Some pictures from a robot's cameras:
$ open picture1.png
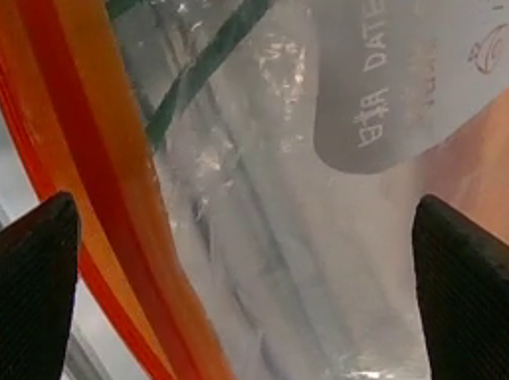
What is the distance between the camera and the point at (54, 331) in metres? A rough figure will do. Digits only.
0.14

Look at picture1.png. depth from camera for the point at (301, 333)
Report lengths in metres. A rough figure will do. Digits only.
0.25

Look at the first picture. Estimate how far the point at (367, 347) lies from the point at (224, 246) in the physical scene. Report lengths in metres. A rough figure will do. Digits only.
0.07

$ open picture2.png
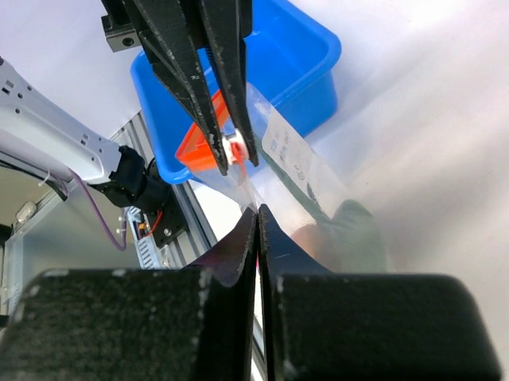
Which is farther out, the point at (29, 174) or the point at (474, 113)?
point at (29, 174)

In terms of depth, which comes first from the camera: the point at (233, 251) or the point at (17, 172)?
point at (233, 251)

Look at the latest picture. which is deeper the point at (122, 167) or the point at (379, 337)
point at (122, 167)

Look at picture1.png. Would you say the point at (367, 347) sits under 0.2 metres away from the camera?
No

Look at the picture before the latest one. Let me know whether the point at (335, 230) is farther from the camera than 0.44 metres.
No

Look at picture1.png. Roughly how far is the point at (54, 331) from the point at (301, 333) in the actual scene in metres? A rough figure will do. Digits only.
0.12

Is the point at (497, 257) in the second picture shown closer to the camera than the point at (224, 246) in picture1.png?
No

